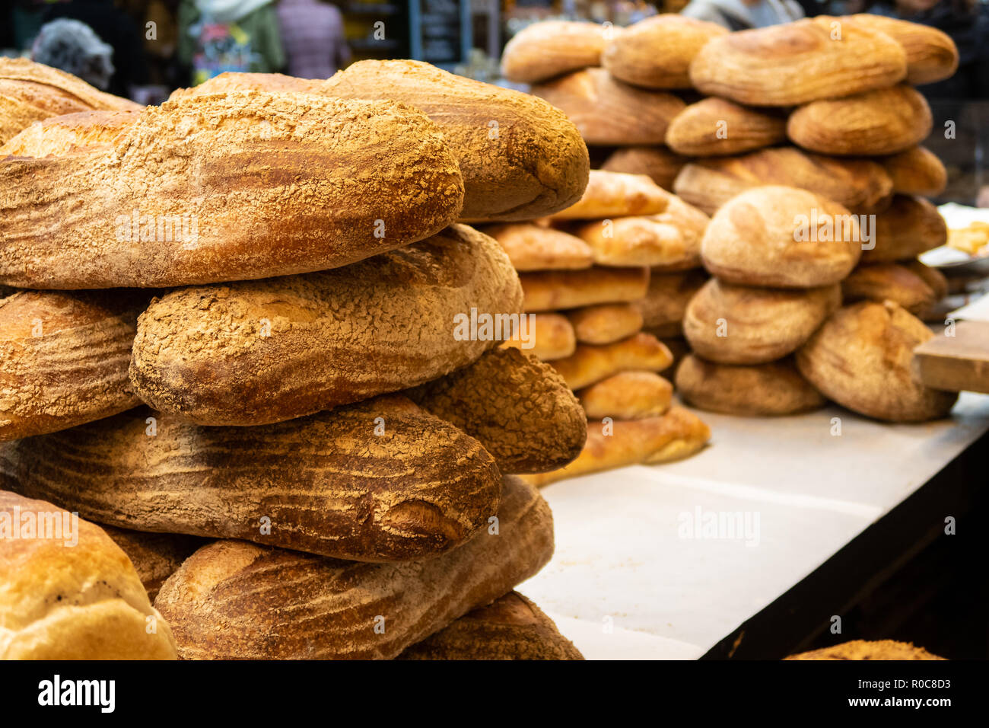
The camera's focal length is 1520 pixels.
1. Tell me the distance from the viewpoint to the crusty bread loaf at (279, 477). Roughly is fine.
102 centimetres
